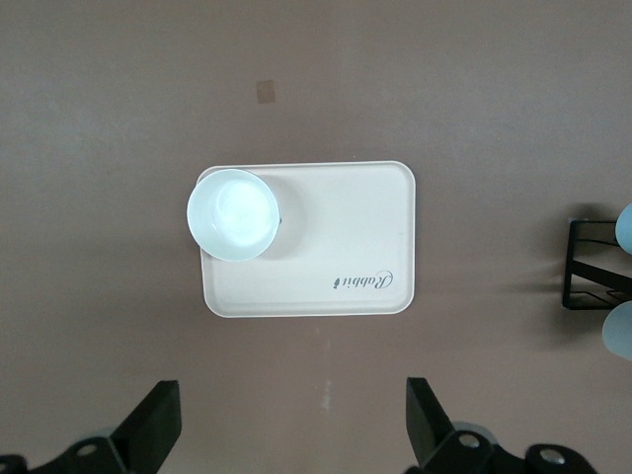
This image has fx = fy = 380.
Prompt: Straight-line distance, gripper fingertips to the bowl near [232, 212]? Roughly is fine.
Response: 40 cm.

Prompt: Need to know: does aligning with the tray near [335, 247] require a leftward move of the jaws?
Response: No.

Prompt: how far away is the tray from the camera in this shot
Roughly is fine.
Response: 55 cm.

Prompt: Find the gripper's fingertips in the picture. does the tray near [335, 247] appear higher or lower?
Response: Higher.

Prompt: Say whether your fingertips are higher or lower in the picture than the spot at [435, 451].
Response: Higher.

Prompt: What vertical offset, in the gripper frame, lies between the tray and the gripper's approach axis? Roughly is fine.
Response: 2 cm up.

